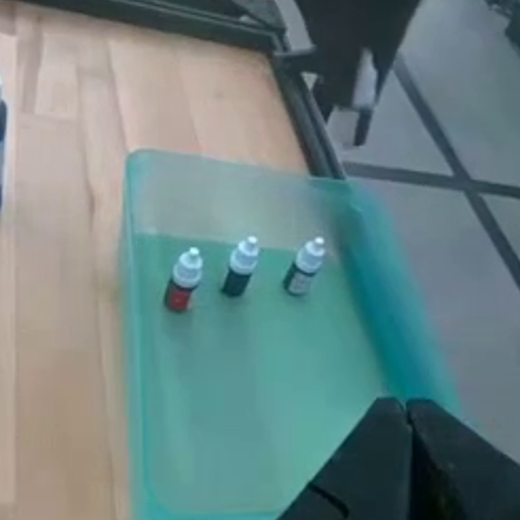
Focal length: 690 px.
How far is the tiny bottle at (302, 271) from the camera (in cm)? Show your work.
Real span ≈ 4.8 cm
Opposite edges: (290, 293), (321, 238)
Apparent span = √((321 - 290)² + (293 - 238)²) = 63 px
Distance from the camera = focal length · real span / apparent span = 690 · 4.8 / 63 = 52.6 cm
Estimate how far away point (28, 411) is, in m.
0.371
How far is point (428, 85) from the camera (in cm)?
295.7
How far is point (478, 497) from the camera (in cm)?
7.1
